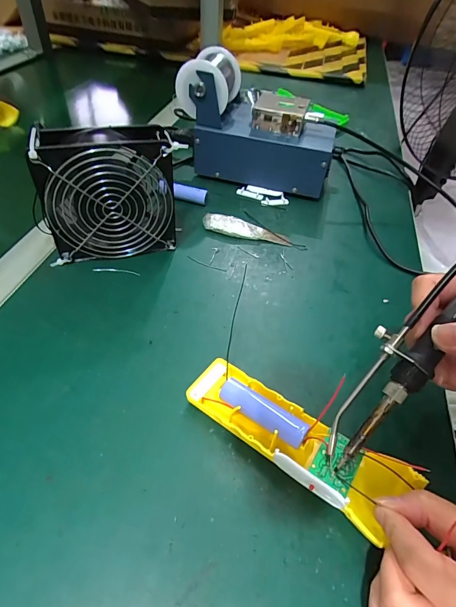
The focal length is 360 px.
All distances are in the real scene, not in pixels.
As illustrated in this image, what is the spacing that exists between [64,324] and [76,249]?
83mm

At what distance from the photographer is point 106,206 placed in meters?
0.335

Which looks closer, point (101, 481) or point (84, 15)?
point (101, 481)

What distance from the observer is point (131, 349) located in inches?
12.19

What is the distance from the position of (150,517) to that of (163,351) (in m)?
0.126

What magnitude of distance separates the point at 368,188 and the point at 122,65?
0.760m

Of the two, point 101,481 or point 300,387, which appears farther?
point 300,387

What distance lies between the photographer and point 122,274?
367mm

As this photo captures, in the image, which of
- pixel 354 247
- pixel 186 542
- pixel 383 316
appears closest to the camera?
pixel 186 542

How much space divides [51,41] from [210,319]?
3.152 ft

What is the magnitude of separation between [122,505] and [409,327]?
8.55 inches

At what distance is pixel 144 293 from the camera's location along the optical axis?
353mm

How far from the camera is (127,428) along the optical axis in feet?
0.858

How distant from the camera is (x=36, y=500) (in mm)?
227

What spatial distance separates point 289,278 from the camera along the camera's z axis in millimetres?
384

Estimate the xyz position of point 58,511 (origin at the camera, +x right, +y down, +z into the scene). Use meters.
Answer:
(-0.107, 0.131, 0.224)

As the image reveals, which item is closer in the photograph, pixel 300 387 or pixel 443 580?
pixel 443 580

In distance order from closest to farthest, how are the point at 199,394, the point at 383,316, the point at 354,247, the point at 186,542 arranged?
the point at 186,542, the point at 199,394, the point at 383,316, the point at 354,247

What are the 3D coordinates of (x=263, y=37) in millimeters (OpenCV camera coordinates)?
(92, -684, 915)

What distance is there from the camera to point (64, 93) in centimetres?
96.4

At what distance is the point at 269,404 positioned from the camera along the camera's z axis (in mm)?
249

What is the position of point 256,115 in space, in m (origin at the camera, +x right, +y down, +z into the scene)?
(0.037, -0.251, 0.474)

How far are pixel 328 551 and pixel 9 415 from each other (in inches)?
9.33
